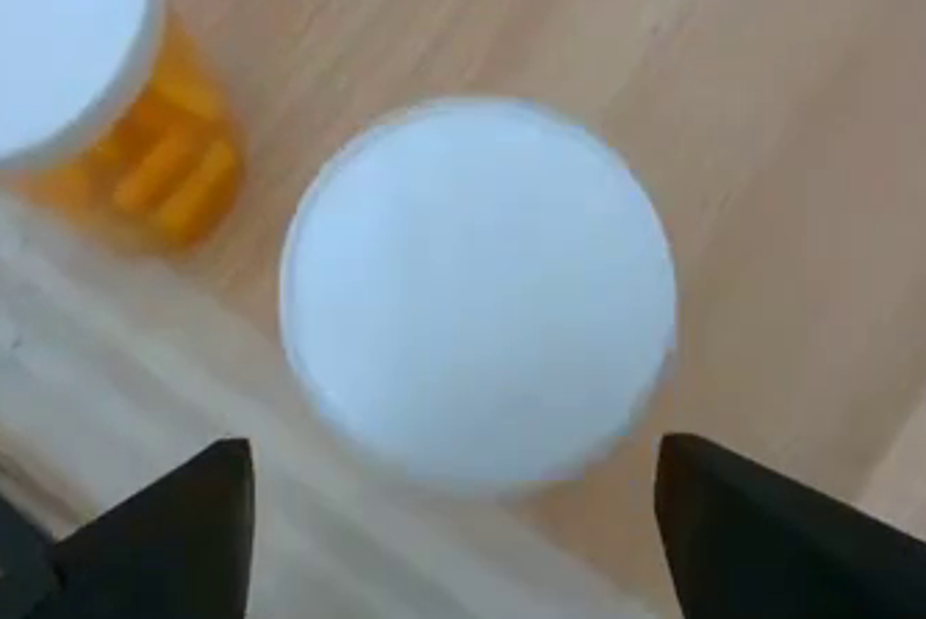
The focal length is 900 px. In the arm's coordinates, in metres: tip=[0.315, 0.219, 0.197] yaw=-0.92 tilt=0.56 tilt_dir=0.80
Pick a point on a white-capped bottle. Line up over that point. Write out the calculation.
White-capped bottle: at (481, 290)
Spot straight below the gripper: (455, 479)
Gap right in the image ≈ 0.004 m
Gap up in the image ≈ 0.021 m
Image right, in the arm's axes = (cos(yaw), sin(yaw)) = (cos(-0.92), sin(-0.92)) = (0.606, -0.796)
Image up, in the arm's axes = (-sin(yaw), cos(yaw)) = (0.796, 0.606)
Move = gap right * image right + gap up * image up = 0.004 * (0.606, -0.796) + 0.021 * (0.796, 0.606) = (0.019, 0.010) m
New position = tip + move = (0.315, 0.219) + (0.019, 0.010) = (0.334, 0.229) m
Length of the move = sqrt(0.019^2 + 0.010^2) = 0.021 m
Lined up already (within 0.02 m)? 0.021 >= 0.02, so no
